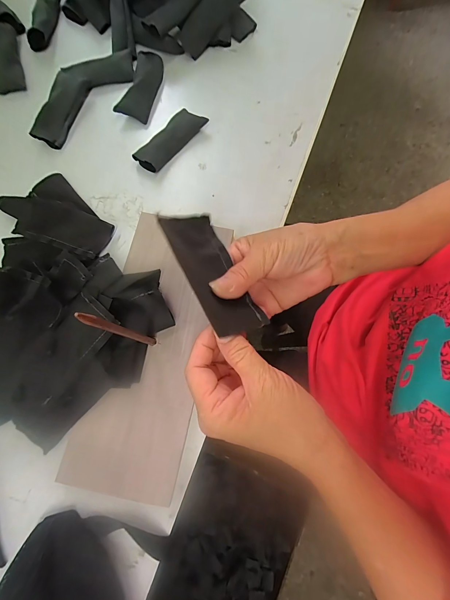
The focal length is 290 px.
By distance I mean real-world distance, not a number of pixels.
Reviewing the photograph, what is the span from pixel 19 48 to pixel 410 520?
733 mm

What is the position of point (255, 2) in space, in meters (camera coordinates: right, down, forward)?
(0.045, -0.447, 0.434)

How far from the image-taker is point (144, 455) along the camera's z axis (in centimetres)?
29.7

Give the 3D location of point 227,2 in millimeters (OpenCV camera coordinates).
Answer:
(4, -433, 420)

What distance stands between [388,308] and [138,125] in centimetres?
40.0

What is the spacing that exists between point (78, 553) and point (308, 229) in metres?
0.367

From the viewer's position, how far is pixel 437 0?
138.6 cm

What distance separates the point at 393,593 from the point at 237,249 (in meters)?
0.270

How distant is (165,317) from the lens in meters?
0.309

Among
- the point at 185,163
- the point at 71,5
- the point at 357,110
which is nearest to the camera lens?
the point at 185,163

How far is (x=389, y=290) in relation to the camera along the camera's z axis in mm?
309

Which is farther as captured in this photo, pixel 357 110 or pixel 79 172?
pixel 357 110

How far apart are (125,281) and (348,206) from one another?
3.883 feet

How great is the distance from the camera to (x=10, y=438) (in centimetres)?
31.6

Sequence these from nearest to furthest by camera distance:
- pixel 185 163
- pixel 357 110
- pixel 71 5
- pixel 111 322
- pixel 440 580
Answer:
pixel 440 580
pixel 111 322
pixel 185 163
pixel 71 5
pixel 357 110

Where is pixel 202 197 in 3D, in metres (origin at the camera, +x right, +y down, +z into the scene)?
(-0.030, -0.138, 0.387)

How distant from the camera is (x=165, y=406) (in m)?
0.308

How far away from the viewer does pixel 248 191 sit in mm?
390

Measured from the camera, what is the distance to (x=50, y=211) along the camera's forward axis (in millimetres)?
367

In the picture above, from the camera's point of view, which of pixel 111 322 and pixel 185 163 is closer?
pixel 111 322

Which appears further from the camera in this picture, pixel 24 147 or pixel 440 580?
pixel 24 147

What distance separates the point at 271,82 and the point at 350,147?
1.042 m

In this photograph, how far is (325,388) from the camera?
30.4 cm
